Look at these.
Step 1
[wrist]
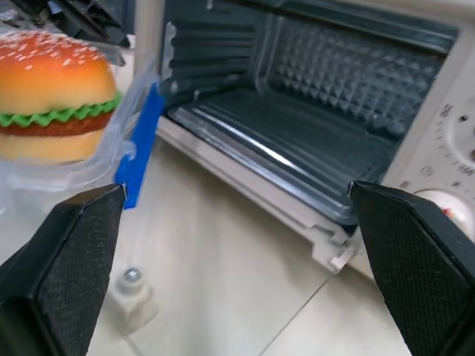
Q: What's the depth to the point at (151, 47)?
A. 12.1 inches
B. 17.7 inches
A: A. 12.1 inches
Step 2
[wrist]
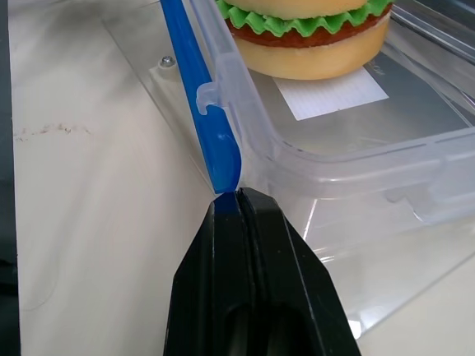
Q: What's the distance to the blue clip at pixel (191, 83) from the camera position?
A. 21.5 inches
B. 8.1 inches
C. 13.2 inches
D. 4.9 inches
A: D. 4.9 inches
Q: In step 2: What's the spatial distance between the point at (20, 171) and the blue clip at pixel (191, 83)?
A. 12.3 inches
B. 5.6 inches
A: B. 5.6 inches
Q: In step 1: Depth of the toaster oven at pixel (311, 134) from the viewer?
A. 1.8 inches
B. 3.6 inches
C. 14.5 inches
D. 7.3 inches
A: C. 14.5 inches
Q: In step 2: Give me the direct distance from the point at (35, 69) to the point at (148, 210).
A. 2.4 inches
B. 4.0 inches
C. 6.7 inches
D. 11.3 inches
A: C. 6.7 inches
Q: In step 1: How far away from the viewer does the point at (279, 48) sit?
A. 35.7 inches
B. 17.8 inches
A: B. 17.8 inches
